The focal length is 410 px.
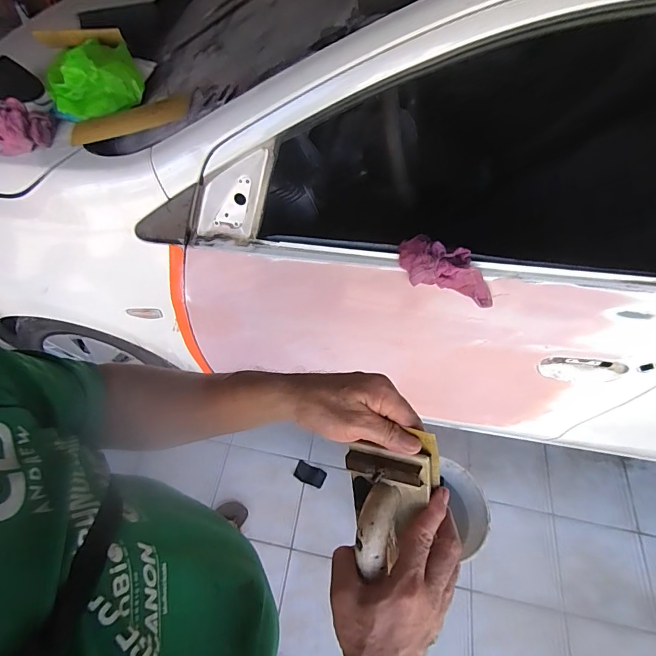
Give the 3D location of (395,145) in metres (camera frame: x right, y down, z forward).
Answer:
(0.150, -0.410, 0.960)

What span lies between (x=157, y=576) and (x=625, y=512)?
183.4cm

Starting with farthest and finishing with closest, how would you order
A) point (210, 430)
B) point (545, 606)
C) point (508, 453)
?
point (508, 453) > point (545, 606) > point (210, 430)

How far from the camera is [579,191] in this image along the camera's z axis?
1212 mm

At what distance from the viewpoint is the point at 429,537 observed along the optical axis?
14.20 inches

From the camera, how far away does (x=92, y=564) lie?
22.2cm

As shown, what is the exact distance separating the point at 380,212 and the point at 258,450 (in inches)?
38.40

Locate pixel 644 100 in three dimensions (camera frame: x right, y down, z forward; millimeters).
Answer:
(851, -611, 1205)

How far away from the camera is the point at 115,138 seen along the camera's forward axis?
2.750ft

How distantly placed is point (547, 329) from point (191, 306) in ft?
2.558

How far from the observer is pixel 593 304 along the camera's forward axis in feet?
2.717

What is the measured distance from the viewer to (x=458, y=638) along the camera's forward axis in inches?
50.57

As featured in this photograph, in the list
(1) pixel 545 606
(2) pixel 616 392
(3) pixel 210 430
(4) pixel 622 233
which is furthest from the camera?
(1) pixel 545 606

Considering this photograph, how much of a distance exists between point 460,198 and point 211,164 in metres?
1.133

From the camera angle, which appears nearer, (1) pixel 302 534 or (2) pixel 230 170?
(2) pixel 230 170

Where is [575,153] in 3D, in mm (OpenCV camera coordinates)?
(724, -512, 1294)

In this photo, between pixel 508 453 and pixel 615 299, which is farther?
pixel 508 453

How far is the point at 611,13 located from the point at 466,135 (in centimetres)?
90.3

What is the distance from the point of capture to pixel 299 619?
1.201 metres

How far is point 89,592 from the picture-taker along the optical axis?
211 millimetres

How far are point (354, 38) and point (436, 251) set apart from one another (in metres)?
0.360

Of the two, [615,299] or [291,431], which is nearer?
[615,299]

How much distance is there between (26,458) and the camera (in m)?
0.230
